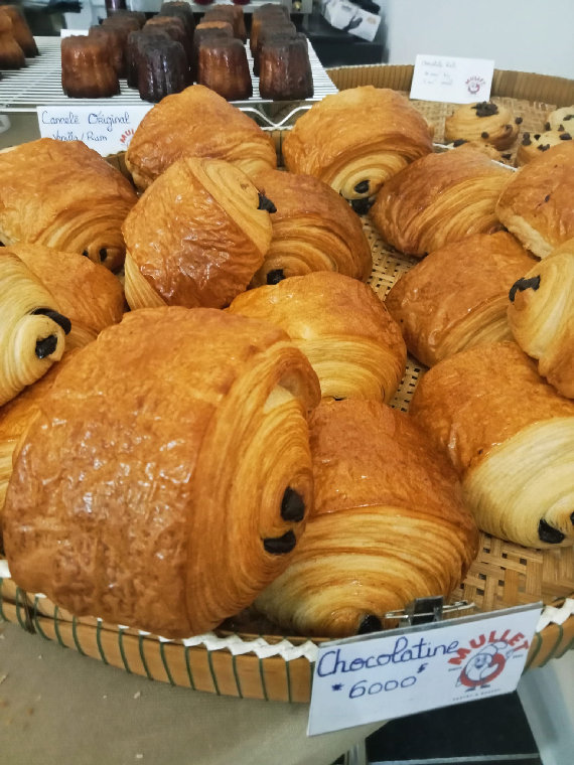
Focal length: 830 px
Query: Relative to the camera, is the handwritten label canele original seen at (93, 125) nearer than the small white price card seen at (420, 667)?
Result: No.
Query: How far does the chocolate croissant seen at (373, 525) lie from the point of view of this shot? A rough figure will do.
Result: The chocolate croissant seen at (373, 525) sits about 35 centimeters away.
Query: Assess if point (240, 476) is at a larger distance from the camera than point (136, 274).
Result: No.
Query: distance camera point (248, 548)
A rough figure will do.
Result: Somewhere near 32 centimeters.
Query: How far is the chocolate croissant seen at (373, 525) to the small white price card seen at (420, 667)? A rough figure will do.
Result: 6 centimeters
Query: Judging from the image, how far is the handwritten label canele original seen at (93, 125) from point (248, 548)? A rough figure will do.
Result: Around 49 centimeters, point to point.
